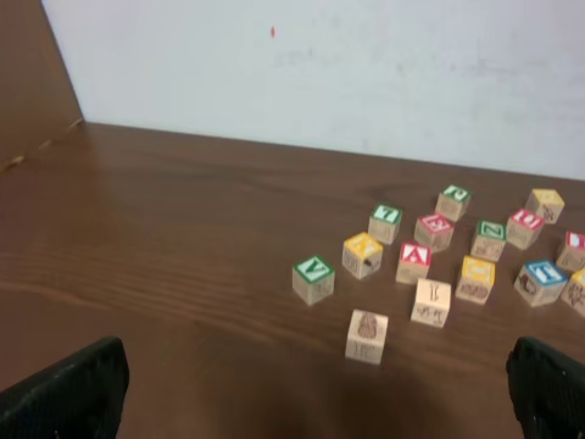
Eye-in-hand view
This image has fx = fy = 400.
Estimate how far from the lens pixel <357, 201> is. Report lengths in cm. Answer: The distance between the camera and pixel <357, 201> comes out to 51.2 centimeters.
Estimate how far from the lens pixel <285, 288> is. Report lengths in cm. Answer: The distance between the camera and pixel <285, 288> comes out to 40.1 centimeters.
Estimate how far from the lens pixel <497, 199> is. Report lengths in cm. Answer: The distance between the camera and pixel <497, 199> comes out to 51.2 centimeters.
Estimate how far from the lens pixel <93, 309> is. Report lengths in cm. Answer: The distance between the camera and pixel <93, 309> comes out to 38.7 centimeters.
